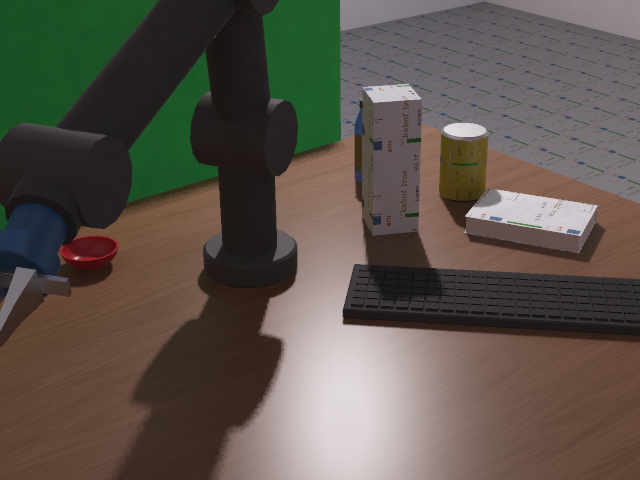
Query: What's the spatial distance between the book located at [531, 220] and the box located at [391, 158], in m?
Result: Straight line: 0.23 metres.
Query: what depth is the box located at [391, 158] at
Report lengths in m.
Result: The camera is 1.53 metres from the box located at [391, 158].
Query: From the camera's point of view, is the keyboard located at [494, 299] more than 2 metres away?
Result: No.
